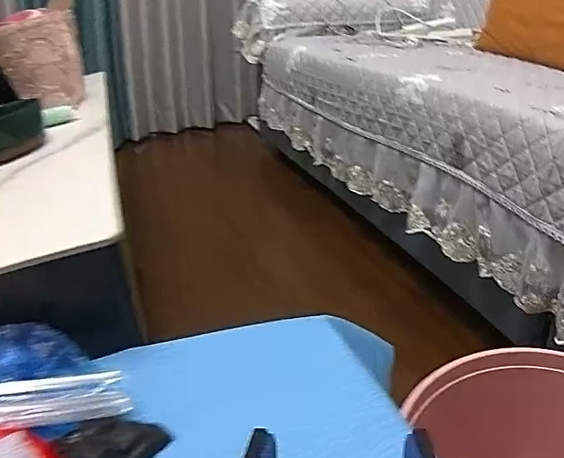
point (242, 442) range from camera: 0.283 m
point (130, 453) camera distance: 0.265 m
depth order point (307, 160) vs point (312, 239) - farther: point (307, 160)
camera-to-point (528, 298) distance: 0.639 m
